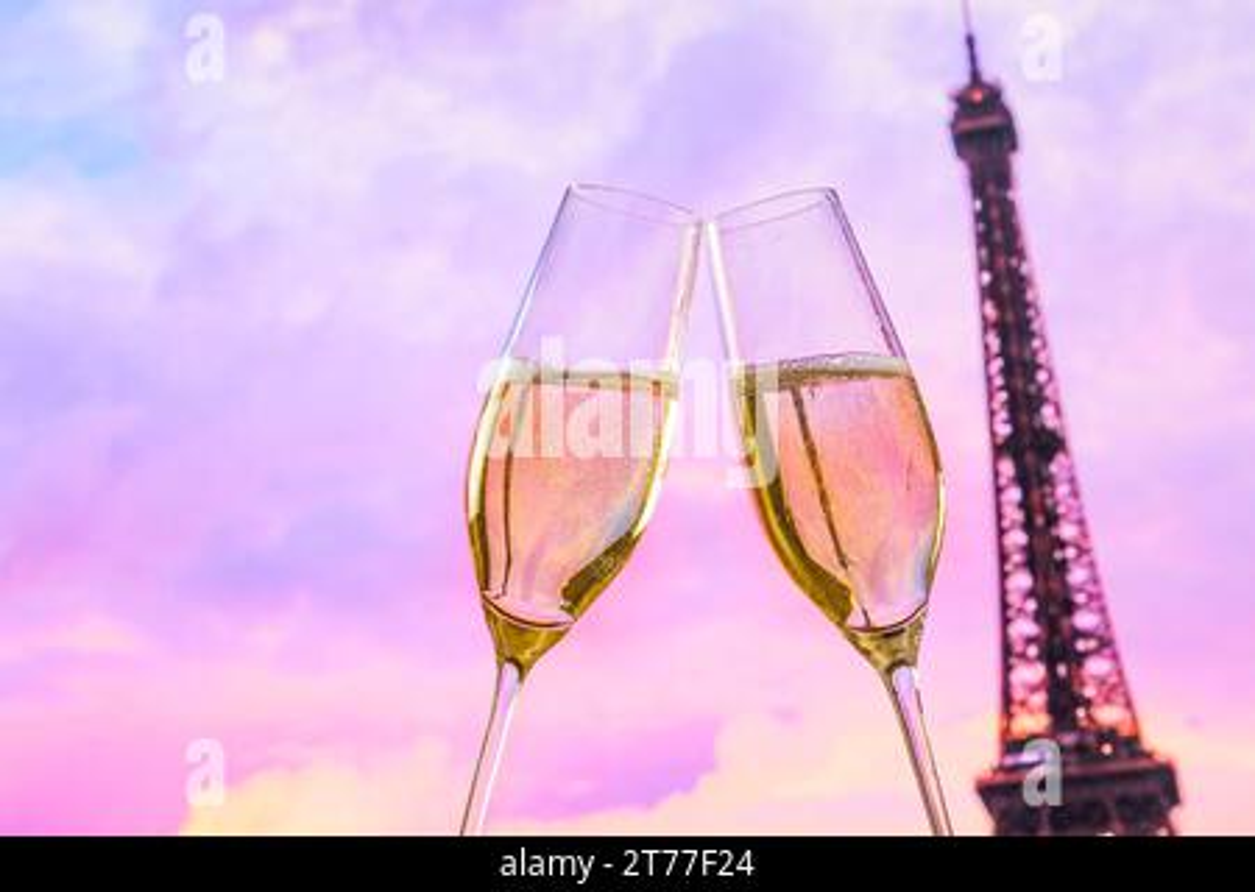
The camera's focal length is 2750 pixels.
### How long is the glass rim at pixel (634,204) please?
4.0 centimeters

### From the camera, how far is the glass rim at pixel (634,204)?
81.1 centimeters

